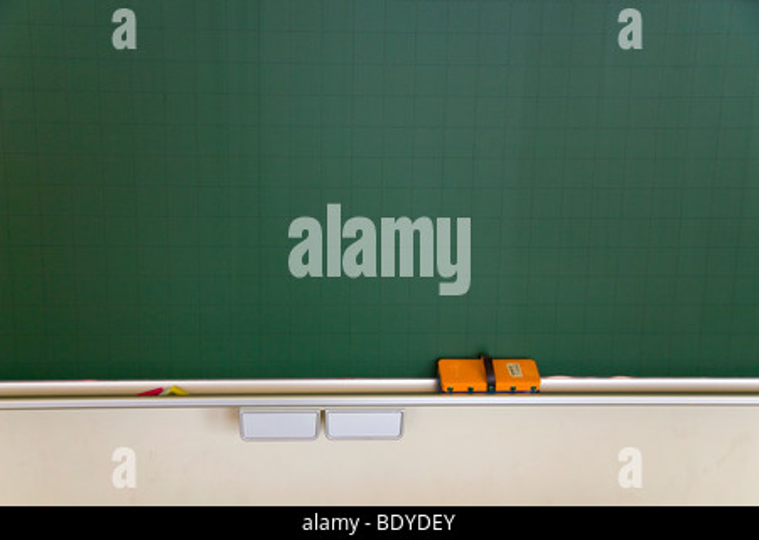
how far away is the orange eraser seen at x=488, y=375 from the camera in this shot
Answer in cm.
81.2 cm

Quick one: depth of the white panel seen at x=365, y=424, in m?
0.818 m

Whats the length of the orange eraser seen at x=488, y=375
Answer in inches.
5.9 in

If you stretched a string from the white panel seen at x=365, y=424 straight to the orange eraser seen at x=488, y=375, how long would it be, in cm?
19.8 cm

